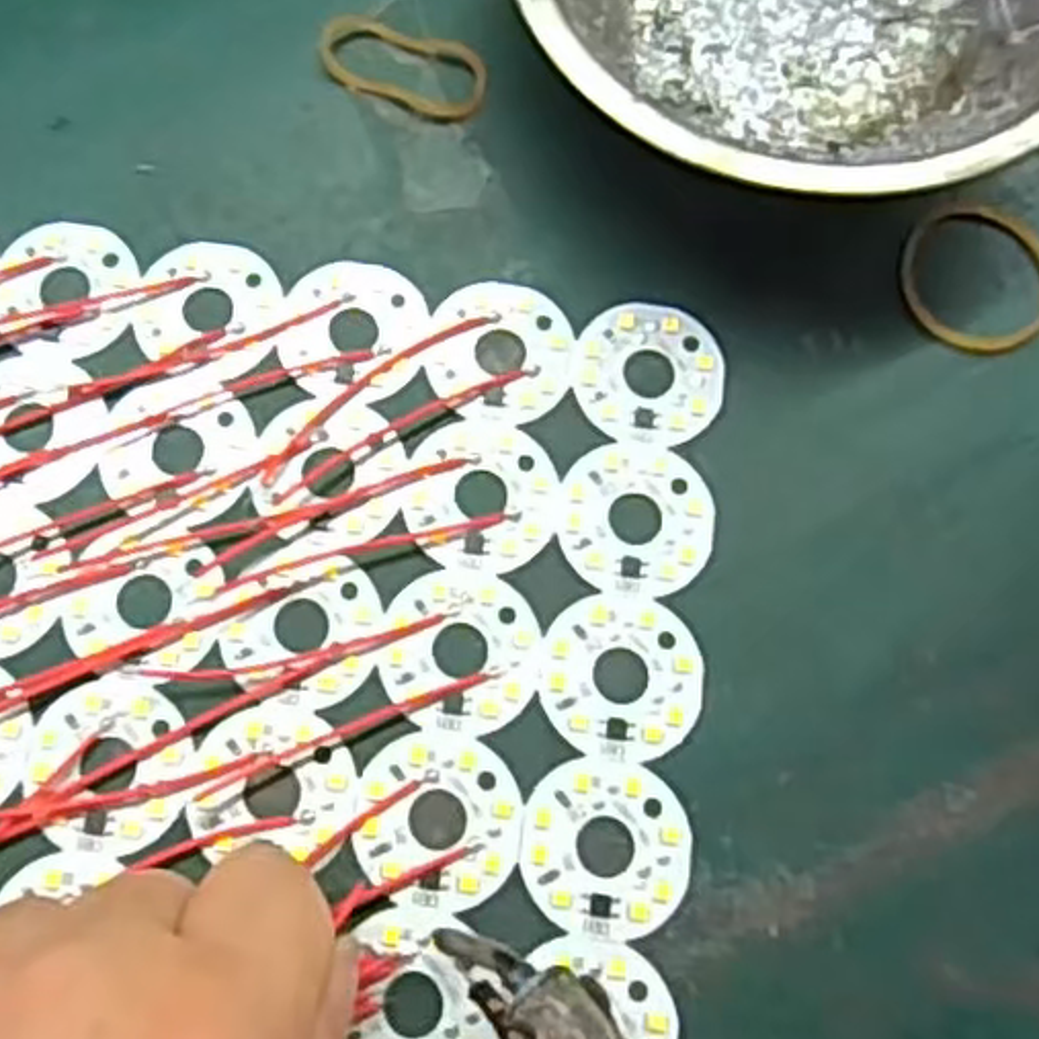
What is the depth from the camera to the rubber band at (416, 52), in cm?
28.8
